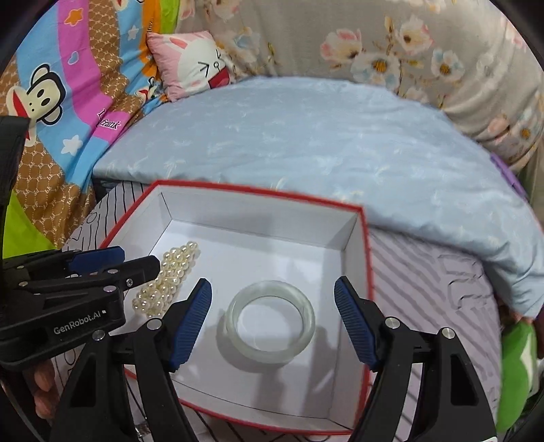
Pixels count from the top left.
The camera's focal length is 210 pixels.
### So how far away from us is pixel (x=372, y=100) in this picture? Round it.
62 centimeters.

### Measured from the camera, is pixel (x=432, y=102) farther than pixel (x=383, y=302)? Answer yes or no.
Yes.

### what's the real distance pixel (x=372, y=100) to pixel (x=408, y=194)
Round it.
60 centimeters.

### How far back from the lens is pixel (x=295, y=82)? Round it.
73 centimeters.

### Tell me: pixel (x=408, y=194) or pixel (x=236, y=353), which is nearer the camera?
Pixel (x=236, y=353).

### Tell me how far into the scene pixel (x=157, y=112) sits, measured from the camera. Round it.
53 centimeters.

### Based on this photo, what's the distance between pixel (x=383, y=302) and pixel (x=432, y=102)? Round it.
98 centimeters.

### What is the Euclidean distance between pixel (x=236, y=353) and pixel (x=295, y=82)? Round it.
93 centimeters.

